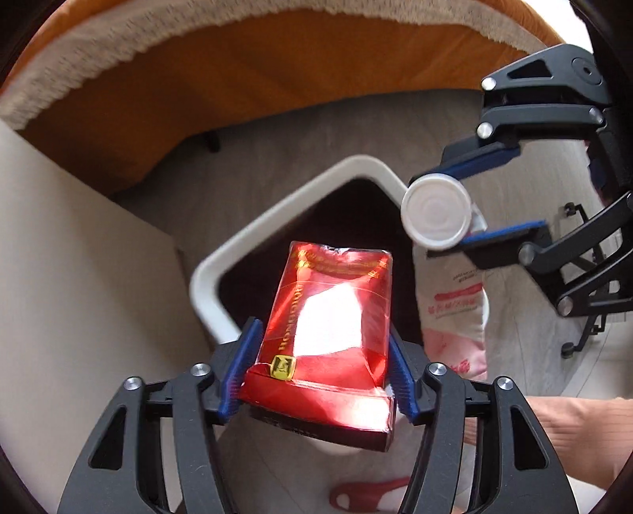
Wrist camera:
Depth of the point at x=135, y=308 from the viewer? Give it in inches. 8.4 inches.
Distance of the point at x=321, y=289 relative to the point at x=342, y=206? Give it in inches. 5.4 inches.
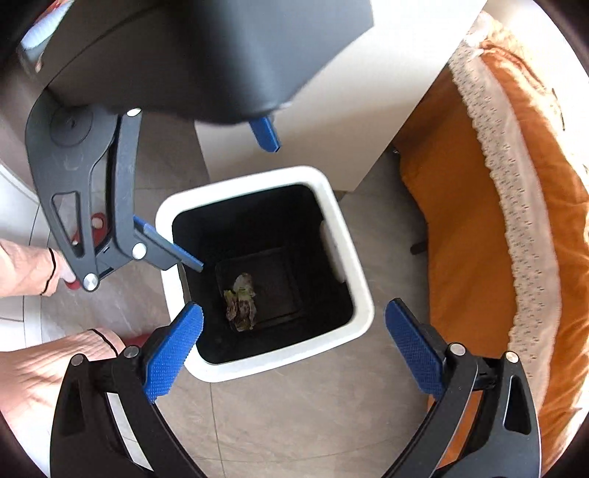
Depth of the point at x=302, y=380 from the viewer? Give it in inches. 17.6 inches.
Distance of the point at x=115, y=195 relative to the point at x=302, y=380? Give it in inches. 20.3 inches.
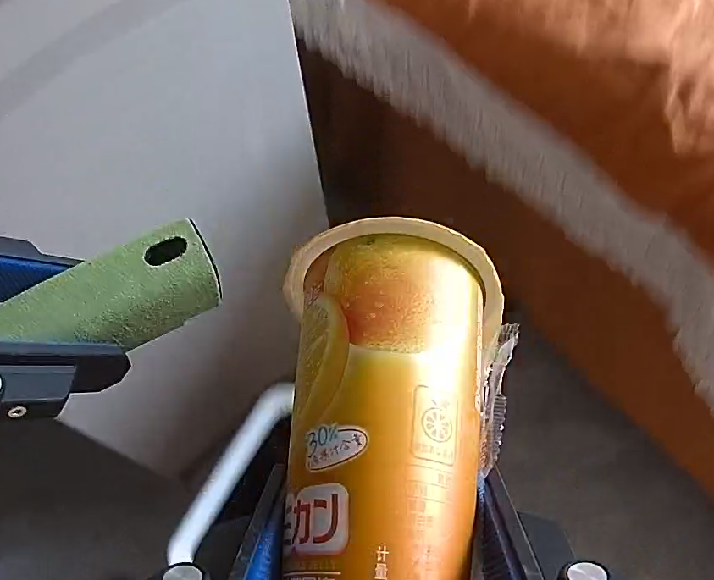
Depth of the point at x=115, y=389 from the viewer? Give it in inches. 17.2 inches.
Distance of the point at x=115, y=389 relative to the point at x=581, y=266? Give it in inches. 18.3 inches.
